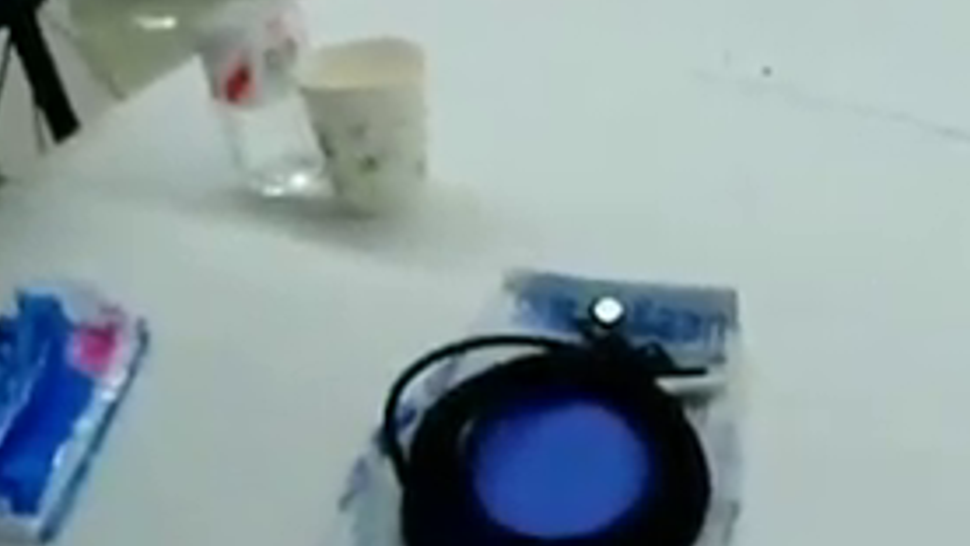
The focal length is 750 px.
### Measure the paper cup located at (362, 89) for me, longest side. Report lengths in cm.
Approx. 9.4 cm

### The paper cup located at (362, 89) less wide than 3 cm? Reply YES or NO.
NO

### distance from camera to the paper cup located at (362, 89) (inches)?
Approx. 13.6 in

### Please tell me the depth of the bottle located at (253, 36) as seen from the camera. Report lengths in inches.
Approx. 14.6 in

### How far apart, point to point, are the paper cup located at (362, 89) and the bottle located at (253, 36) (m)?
Approx. 0.076 m

